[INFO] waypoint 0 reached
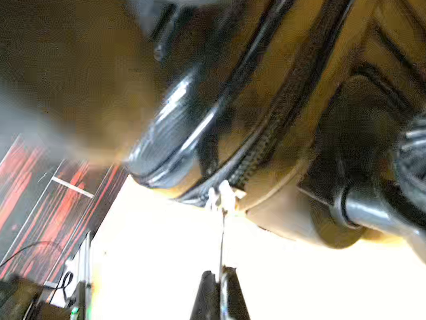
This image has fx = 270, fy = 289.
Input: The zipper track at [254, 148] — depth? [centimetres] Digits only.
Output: 8.9
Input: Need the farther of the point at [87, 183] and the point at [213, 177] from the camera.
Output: point at [87, 183]
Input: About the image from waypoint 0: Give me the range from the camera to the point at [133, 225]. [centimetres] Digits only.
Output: 44.3
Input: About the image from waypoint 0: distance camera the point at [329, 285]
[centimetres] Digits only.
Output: 15.3
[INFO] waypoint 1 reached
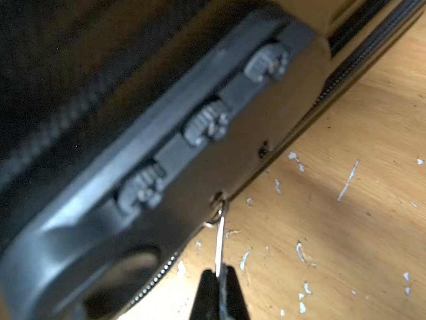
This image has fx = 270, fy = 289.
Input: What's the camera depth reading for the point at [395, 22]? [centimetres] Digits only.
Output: 11.0
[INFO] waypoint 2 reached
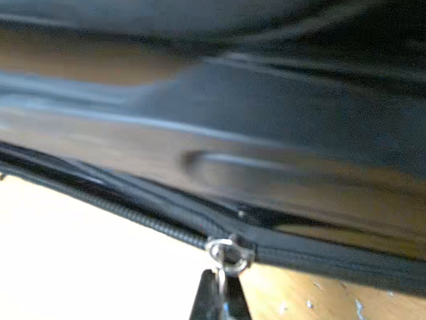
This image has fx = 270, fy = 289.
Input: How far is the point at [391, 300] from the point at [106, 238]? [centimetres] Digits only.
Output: 18.3
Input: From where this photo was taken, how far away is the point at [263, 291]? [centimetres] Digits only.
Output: 17.6
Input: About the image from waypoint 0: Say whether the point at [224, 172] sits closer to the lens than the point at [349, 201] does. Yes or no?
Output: Yes
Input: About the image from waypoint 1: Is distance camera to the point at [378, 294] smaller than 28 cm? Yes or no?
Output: Yes
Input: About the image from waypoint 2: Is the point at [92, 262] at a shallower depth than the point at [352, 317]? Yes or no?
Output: No
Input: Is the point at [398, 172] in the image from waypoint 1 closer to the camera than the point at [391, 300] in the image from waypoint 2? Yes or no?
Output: No
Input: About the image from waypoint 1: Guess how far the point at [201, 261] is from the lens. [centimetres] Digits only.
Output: 19.9
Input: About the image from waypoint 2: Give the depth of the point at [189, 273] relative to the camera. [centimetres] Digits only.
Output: 18.4
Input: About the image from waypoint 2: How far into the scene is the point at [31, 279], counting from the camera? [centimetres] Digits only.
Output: 19.3
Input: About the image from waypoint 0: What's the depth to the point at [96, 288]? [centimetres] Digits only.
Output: 45.5
